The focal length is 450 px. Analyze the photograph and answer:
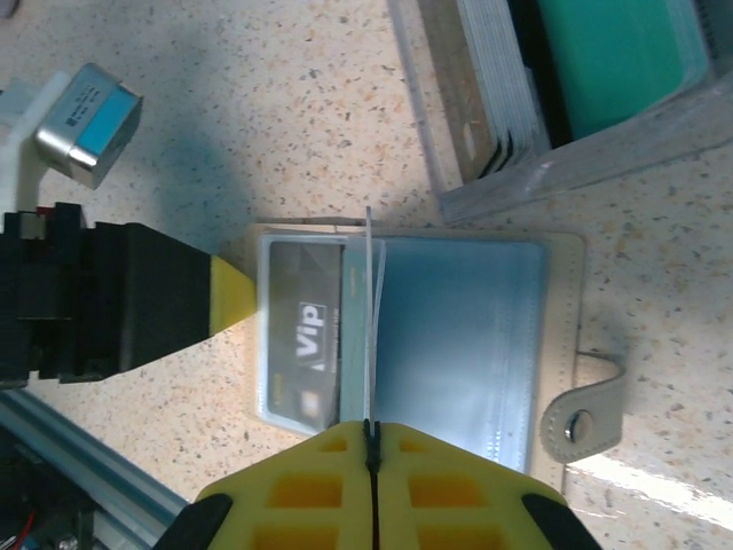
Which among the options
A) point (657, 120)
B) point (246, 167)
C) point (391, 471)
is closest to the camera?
point (391, 471)

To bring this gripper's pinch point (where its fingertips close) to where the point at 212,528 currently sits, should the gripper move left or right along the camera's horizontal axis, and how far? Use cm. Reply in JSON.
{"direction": "left", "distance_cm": 2.1}

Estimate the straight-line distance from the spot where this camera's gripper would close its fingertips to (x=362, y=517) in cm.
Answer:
3.6

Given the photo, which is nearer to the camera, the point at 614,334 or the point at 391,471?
the point at 391,471

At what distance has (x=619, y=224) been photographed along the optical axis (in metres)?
0.147

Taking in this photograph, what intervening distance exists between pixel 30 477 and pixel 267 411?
0.295 metres

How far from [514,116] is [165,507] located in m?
0.322

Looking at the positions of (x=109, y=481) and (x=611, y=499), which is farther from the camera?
(x=109, y=481)

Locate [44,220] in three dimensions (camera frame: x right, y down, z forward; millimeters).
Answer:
(-117, -21, 161)

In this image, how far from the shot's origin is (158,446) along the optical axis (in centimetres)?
29.5

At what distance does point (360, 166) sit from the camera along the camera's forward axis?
0.650ft

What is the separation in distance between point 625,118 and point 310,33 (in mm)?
154

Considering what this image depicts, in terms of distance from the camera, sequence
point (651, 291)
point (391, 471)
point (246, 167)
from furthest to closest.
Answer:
point (246, 167)
point (651, 291)
point (391, 471)

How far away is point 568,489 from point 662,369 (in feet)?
0.181

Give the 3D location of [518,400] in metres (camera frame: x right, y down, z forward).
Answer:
(0.053, 0.043, 0.159)

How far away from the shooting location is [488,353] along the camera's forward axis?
0.535 ft

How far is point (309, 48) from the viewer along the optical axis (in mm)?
208

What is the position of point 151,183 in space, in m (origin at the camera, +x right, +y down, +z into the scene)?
(-0.135, -0.060, 0.278)

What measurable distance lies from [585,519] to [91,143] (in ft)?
0.790

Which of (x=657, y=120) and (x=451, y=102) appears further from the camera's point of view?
(x=451, y=102)

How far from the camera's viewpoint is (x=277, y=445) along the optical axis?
237mm

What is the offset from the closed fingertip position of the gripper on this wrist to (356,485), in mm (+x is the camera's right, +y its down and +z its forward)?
(-3, -5, -28)

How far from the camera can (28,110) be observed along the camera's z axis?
17.5 centimetres

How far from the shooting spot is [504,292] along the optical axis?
16.2 cm

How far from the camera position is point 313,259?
0.663 feet

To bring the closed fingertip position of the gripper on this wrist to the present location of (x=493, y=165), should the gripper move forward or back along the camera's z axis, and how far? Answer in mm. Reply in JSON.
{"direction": "forward", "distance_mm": 29}

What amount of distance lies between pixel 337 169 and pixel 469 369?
0.346 ft
